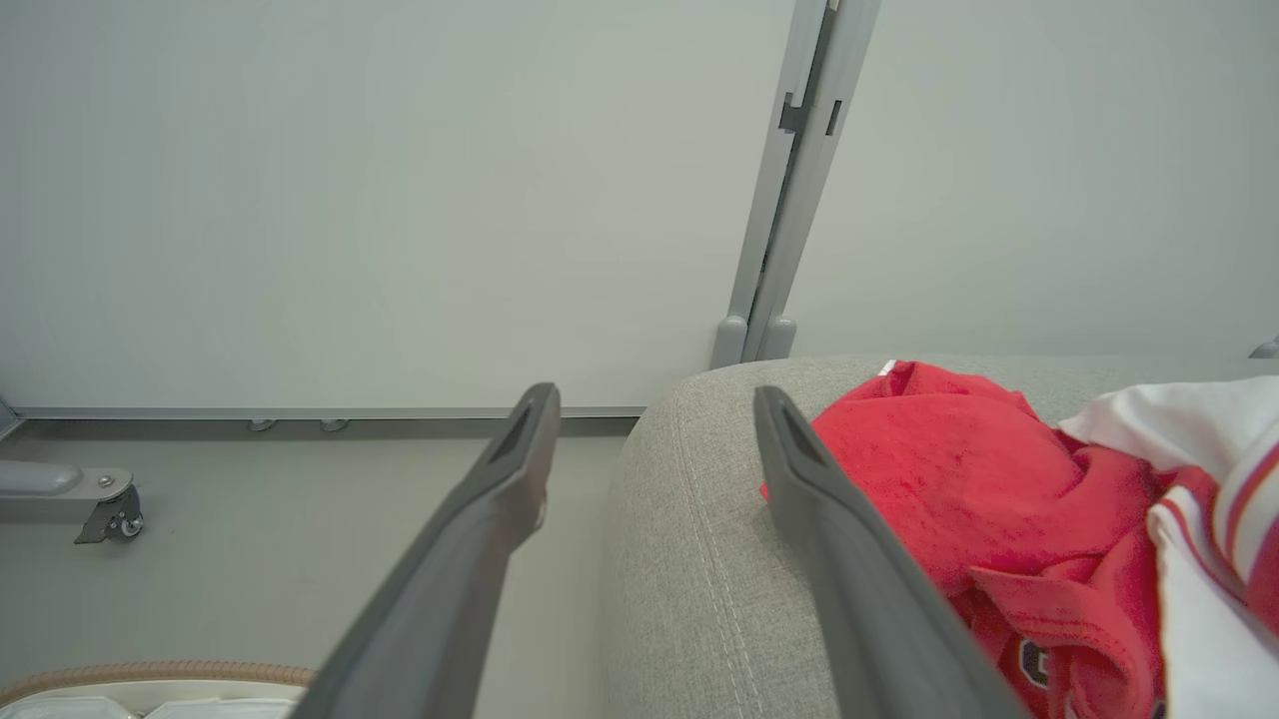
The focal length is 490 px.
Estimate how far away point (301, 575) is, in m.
0.538
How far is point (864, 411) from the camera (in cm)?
23.6
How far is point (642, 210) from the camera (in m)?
0.545
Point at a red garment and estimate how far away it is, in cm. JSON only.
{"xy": [1010, 505], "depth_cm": 17.6}
